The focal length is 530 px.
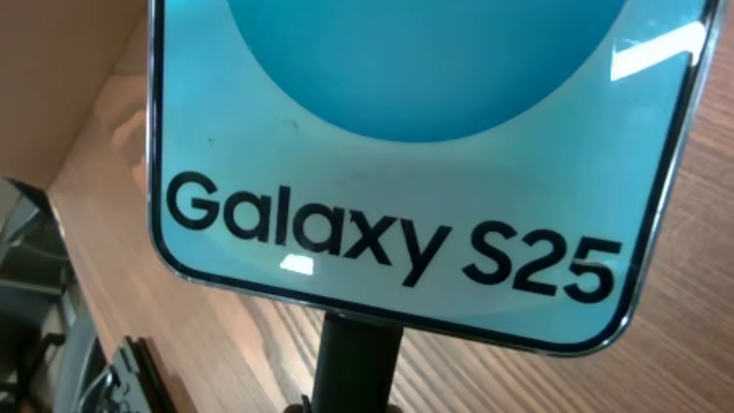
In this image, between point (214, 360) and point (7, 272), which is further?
point (7, 272)

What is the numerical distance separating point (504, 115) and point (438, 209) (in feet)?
0.048

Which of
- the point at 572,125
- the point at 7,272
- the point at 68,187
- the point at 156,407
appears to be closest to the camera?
the point at 572,125

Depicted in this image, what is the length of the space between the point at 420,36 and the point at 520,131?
17mm

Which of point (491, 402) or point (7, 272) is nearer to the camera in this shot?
point (491, 402)

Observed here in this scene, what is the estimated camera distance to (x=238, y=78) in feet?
0.237

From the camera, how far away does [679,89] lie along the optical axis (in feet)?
0.207

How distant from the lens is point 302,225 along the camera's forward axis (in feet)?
0.245

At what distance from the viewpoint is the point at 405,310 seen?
0.074 metres

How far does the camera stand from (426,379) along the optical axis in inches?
11.26

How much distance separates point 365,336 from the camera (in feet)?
0.279

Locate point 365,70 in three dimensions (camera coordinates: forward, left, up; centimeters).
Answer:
(6.9, 0.0, 1.8)

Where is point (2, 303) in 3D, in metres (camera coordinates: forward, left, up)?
(2.110, 1.530, -0.407)

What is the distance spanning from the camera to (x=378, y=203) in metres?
0.072

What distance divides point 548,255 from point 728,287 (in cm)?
19.6

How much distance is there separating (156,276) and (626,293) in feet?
1.592

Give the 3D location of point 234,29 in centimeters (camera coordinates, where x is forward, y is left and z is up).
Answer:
(7.1, 1.8, 2.4)

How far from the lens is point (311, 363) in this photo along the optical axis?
0.339m

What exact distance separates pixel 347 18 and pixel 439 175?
2.3 centimetres

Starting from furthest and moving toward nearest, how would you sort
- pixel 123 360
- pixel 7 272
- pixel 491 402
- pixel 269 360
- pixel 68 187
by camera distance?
pixel 7 272
pixel 68 187
pixel 123 360
pixel 269 360
pixel 491 402

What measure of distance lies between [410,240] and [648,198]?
0.098ft

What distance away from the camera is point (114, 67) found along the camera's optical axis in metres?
0.712

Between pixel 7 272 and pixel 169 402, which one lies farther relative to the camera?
pixel 7 272
